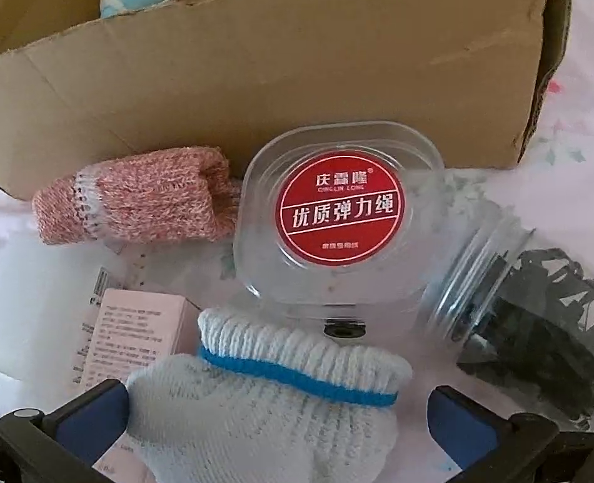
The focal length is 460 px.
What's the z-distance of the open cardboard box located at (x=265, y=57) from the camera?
I'd say 14.2 cm.
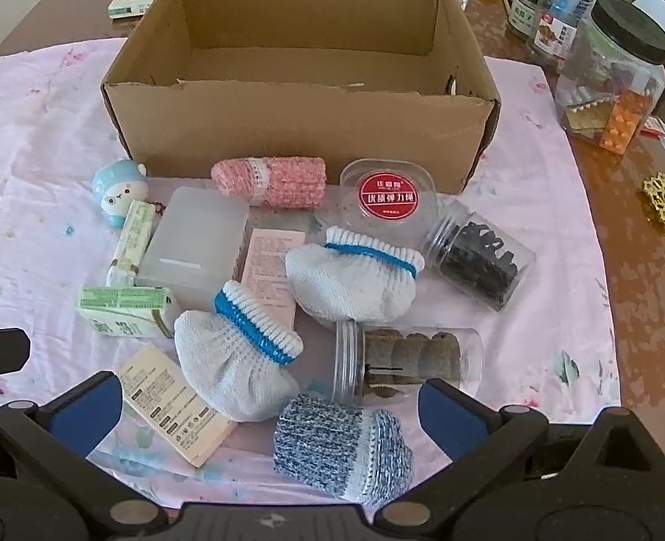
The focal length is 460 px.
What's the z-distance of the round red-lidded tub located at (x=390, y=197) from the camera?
I'd say 33.4 cm.
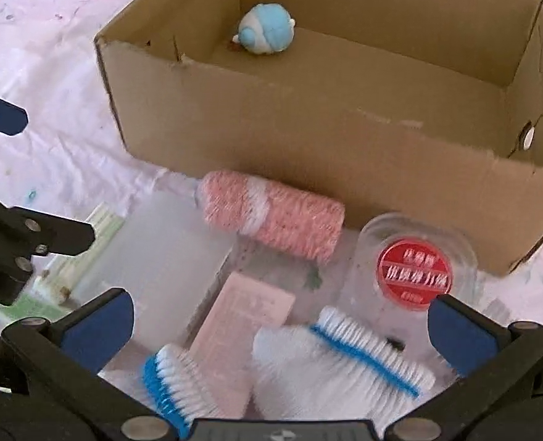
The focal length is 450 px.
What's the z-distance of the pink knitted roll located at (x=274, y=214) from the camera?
I'd say 24.4 cm.
